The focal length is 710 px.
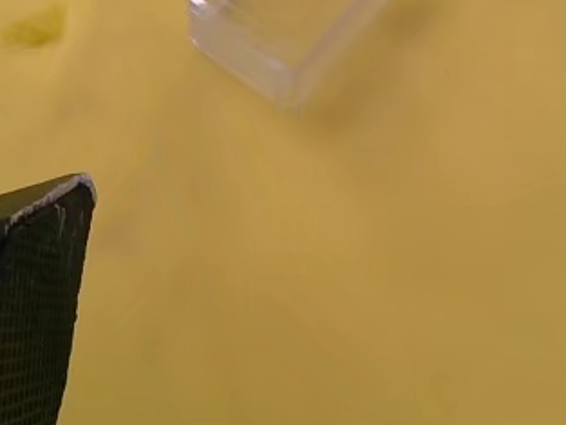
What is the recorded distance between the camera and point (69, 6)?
194 millimetres

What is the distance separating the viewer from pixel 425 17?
7.81 inches

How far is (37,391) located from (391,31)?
14.8cm

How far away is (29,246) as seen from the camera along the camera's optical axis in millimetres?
78

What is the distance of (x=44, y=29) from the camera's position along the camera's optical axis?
0.630ft

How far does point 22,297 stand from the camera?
75 millimetres

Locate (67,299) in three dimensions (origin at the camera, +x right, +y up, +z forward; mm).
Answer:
(-28, -11, 93)

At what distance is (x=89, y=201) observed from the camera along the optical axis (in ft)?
0.34

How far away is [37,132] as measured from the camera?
183 mm

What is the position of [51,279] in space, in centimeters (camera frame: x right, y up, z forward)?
(-2.8, -0.8, 8.5)

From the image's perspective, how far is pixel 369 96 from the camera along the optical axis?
0.19 metres

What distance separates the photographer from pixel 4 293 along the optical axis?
7.0 cm

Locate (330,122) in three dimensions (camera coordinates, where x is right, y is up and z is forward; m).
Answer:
(0.012, 0.024, 0.187)
